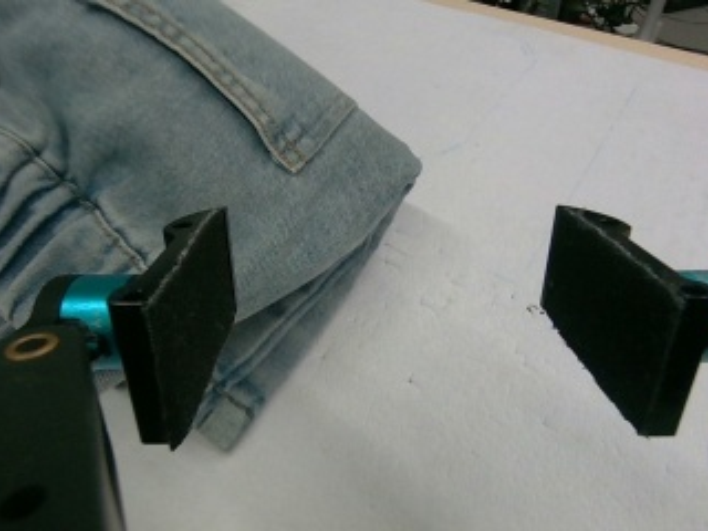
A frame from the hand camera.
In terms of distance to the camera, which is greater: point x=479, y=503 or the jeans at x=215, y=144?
jeans at x=215, y=144
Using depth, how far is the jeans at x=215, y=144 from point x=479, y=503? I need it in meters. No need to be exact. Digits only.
0.17
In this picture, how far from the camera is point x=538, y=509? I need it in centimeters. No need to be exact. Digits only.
16
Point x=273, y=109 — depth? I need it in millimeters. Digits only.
199
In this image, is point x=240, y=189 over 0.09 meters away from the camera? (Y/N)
Y
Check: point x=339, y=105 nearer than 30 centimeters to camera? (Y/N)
Y
